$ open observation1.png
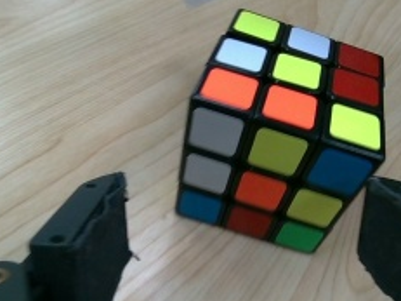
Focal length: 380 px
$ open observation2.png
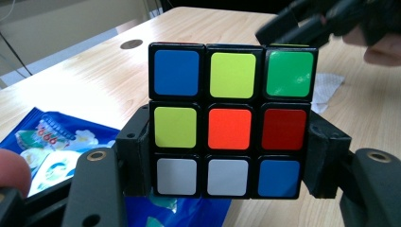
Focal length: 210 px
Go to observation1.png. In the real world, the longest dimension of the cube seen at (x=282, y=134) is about 3.1 in.
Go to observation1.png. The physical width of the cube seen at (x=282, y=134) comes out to 2.1 in.
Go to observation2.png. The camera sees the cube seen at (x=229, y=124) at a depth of 3.2 in.
